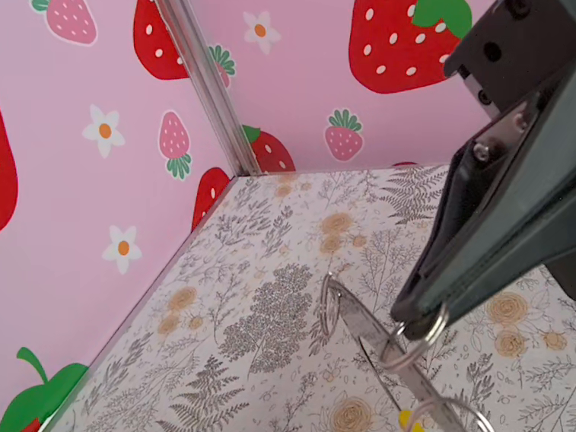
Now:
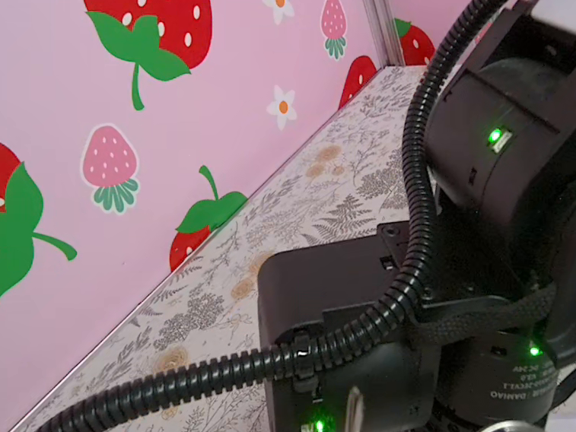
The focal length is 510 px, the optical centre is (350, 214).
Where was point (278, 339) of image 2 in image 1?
moved
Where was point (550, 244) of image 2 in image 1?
moved
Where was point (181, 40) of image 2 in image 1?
out of view
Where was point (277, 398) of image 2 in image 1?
moved
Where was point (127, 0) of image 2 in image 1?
out of view
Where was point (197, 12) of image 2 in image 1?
out of view
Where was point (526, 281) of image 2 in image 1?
moved
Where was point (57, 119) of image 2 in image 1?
out of view
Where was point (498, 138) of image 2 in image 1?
moved
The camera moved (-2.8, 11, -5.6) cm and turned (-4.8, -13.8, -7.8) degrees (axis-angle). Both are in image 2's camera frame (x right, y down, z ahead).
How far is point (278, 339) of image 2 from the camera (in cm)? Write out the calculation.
Match in image 1: it moved, so can't triangulate
Estimated depth ≈ 16.2 cm
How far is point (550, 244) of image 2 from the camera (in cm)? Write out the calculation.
Match in image 1: it moved, so can't triangulate
Estimated depth ≈ 15.3 cm
